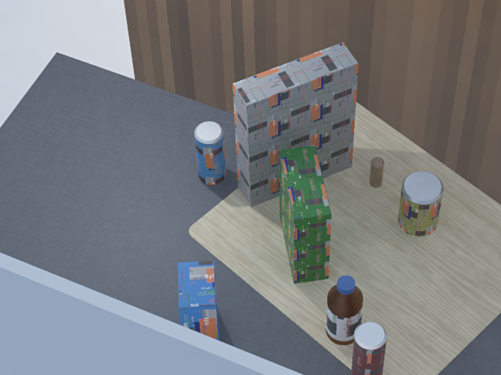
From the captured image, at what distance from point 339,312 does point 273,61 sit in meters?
0.85

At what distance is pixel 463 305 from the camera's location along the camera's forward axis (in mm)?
2323

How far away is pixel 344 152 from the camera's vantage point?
246.4 cm

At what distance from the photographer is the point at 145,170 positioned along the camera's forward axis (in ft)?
8.27

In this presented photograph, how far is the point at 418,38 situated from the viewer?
2626 millimetres

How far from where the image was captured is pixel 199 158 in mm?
2438

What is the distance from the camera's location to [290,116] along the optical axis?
2300 mm

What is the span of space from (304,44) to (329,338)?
76.0 cm

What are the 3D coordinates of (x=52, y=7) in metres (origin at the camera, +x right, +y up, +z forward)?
(-0.561, 0.510, 3.729)

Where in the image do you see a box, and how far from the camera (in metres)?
(304,214), 2.202 metres

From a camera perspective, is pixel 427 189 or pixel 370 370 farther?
pixel 427 189

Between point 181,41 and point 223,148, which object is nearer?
point 223,148

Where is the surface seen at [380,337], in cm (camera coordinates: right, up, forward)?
(21.0, -24.3, 213.6)

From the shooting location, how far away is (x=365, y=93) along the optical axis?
2.83 meters

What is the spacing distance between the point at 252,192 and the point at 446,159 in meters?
0.62

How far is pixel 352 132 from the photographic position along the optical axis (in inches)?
95.48

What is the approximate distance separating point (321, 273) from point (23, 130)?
67.5cm

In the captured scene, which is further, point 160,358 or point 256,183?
point 256,183
